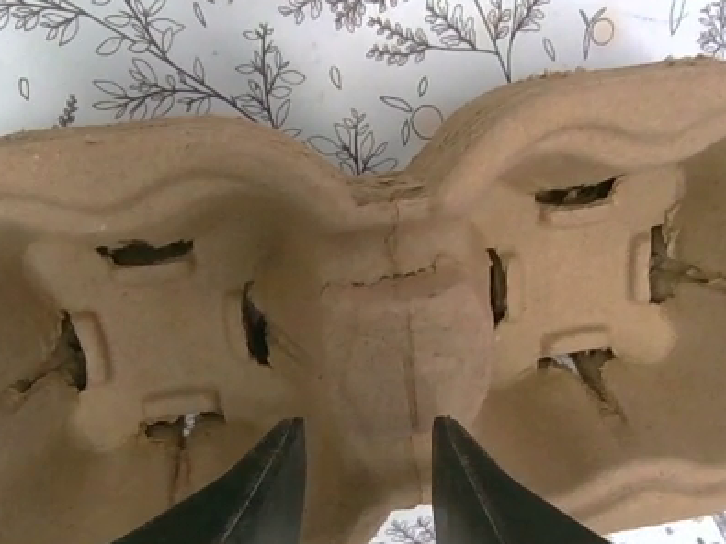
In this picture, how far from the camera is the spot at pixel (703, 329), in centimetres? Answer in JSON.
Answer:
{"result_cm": 18.2}
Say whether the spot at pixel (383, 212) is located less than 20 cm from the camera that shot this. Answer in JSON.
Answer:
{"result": true}
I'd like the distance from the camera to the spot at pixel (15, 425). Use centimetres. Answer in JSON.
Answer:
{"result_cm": 15.2}
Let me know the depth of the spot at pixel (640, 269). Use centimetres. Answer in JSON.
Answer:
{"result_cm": 18.7}
